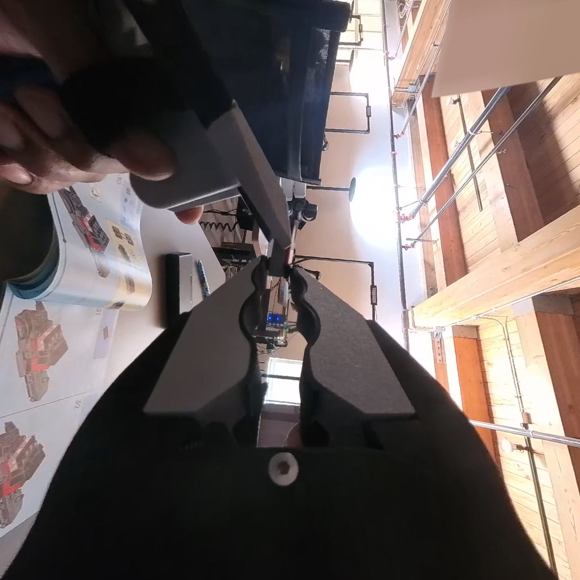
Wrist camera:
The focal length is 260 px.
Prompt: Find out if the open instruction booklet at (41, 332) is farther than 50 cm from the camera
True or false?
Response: False

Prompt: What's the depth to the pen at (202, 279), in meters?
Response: Around 0.565 m

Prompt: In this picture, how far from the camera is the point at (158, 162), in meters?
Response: Around 0.104 m

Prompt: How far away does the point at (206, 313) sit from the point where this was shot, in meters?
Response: Around 0.095 m

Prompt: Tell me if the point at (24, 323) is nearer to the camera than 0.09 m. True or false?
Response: False

